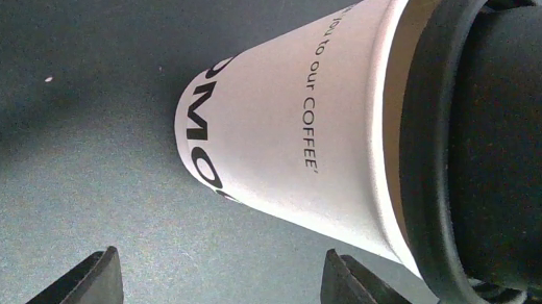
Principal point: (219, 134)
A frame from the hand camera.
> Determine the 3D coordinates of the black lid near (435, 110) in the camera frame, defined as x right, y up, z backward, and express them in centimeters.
(4.4, 0.5, -8.3)
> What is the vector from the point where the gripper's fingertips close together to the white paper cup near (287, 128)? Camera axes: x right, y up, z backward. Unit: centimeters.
(1.8, 3.5, -1.7)
